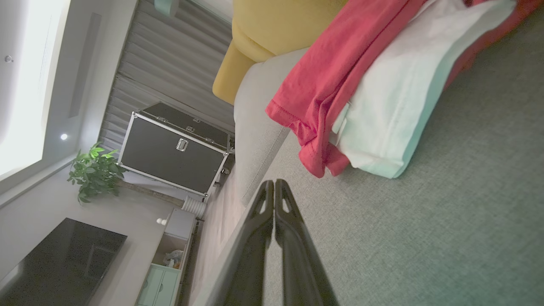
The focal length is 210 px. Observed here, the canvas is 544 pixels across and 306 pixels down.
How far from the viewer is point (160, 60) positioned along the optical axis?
3.138m

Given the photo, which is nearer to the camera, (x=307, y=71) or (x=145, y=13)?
(x=307, y=71)

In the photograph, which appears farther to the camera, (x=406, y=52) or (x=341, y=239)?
(x=341, y=239)

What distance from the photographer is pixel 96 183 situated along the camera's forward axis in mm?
2821

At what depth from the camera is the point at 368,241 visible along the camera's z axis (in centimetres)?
15.2

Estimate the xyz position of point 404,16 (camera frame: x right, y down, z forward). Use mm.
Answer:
(90, -104, 138)

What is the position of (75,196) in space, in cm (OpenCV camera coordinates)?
(-270.7, 36.4, 278.0)

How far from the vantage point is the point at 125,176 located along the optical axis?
3.312 m

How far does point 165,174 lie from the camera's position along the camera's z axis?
2.702 metres

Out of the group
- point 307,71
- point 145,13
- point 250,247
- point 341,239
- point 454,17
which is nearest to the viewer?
point 250,247

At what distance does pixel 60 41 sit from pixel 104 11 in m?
0.858

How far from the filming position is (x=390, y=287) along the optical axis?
0.128 m

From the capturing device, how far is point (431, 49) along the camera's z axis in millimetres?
111

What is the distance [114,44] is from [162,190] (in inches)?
89.47

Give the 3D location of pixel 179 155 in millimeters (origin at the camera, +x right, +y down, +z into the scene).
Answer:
(-1171, -176, 2630)

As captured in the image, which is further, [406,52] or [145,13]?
[145,13]

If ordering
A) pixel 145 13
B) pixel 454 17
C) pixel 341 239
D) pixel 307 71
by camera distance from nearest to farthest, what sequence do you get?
pixel 454 17, pixel 341 239, pixel 307 71, pixel 145 13

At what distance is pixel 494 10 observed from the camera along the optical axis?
96 millimetres

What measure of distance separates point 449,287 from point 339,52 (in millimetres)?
185

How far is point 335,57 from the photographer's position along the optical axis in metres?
0.186

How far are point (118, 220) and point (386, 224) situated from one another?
11.469 ft

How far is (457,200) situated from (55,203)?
12.334ft

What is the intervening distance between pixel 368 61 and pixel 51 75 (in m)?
3.580
